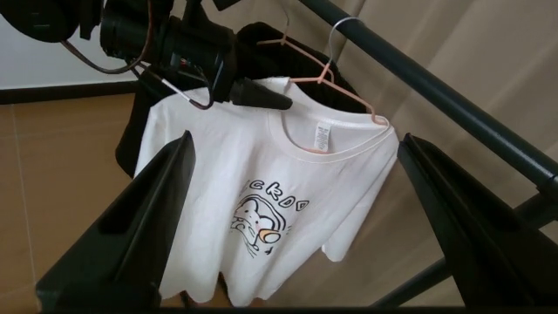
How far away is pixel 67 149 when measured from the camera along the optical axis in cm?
133.6

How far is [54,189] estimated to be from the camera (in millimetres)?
1192

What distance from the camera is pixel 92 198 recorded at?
4.051ft

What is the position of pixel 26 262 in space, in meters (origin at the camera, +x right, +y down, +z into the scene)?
(-0.894, 0.375, 0.983)

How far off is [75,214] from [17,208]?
0.20 metres

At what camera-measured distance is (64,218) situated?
1.13 m

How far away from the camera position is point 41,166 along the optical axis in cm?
123.7

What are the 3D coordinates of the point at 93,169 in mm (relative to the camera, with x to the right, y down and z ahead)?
(-876, 58, 1321)

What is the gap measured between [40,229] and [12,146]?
0.47 metres

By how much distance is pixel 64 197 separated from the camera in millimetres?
1188

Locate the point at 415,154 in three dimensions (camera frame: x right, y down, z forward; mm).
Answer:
(62, -1, 126)

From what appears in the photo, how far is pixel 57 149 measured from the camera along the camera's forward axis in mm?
1317

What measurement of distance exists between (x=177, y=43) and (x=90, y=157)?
136.6 cm

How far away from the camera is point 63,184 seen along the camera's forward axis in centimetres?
122.0

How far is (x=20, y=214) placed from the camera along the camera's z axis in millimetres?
1081

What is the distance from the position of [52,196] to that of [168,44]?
1.26 meters
